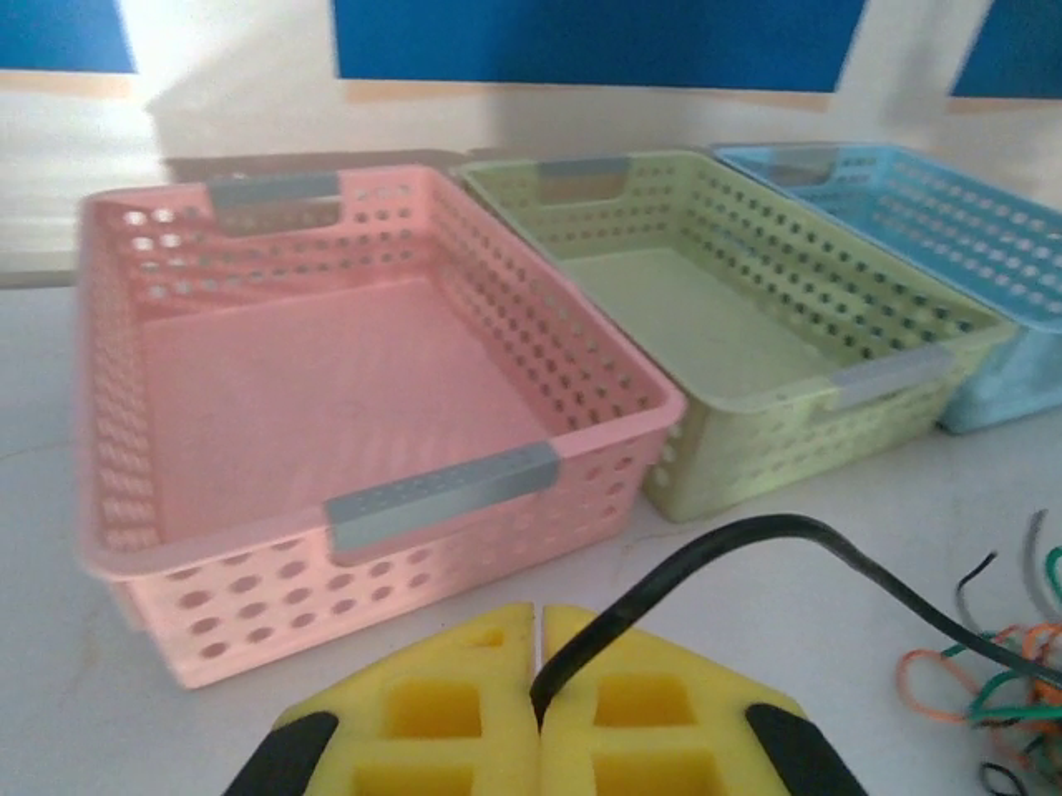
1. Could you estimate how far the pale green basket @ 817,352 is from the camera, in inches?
It's roughly 17.6 in from the lens.
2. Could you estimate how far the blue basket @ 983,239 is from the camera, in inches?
It's roughly 21.2 in from the lens.
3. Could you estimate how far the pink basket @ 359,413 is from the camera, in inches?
It's roughly 14.0 in from the lens.
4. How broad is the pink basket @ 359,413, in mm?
Maybe 214 mm.
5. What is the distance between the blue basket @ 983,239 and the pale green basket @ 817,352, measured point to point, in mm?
Estimated: 224 mm.
